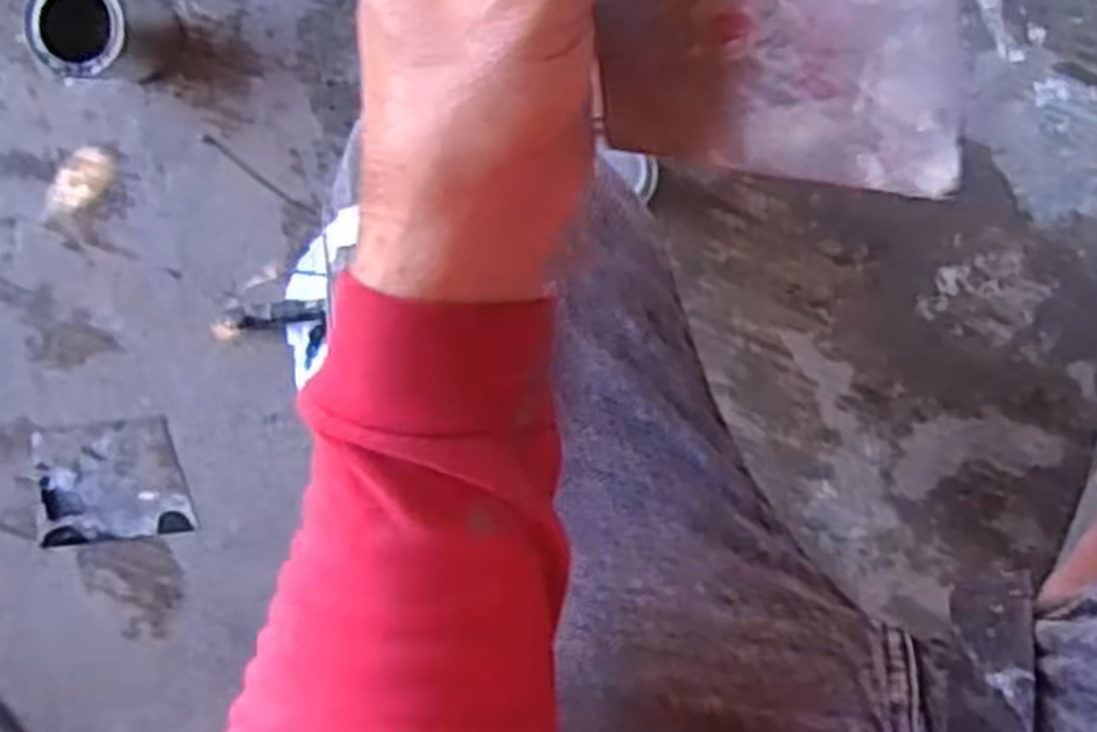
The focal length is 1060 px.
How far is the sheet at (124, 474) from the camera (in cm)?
77.9
